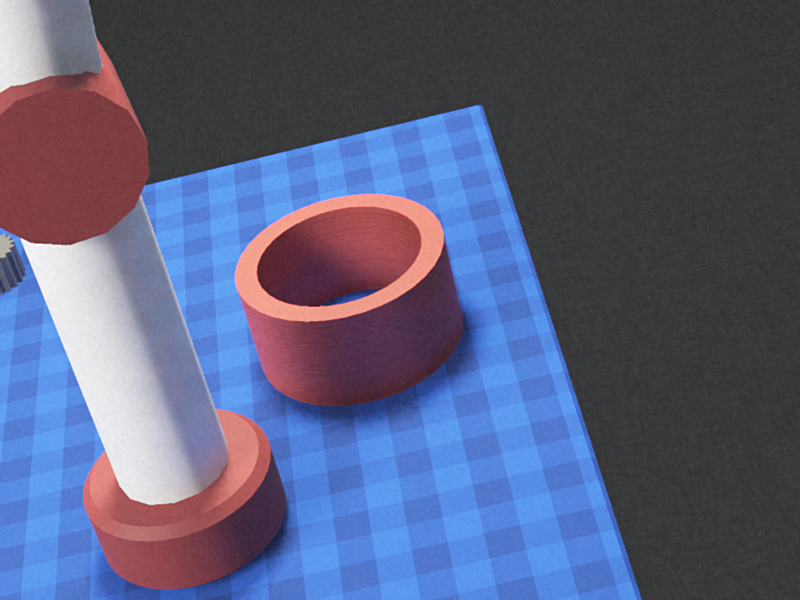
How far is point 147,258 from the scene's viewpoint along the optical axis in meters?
0.657

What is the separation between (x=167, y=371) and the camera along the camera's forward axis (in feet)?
2.225

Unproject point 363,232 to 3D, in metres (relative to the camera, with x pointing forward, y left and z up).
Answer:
(0.839, 0.017, 0.032)

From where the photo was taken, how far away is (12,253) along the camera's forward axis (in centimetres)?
92.0

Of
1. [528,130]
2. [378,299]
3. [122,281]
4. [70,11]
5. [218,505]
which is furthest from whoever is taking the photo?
[528,130]

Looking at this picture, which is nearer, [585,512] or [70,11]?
[70,11]

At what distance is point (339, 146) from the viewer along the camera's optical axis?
0.973 m

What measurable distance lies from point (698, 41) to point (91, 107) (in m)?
2.024

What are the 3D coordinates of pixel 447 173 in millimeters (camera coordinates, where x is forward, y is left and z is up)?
(929, -25, 66)

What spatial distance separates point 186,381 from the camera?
688 millimetres

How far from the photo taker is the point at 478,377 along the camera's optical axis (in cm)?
78.9

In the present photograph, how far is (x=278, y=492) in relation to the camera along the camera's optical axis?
73.1 centimetres

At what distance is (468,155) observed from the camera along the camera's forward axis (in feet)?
3.079

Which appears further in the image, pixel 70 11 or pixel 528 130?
pixel 528 130

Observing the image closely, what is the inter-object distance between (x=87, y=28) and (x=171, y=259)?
12.53 inches

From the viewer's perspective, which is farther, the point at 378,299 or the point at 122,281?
the point at 378,299

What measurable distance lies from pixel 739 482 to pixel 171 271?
102.8 centimetres

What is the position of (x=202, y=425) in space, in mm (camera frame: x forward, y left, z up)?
(701, 77, -49)

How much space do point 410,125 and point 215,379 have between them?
21.9 centimetres

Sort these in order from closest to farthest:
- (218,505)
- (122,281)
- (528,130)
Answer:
(122,281) < (218,505) < (528,130)

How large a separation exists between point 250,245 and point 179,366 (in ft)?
0.493

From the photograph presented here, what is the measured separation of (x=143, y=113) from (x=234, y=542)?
2.050 metres

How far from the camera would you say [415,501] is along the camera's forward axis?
73.2 cm
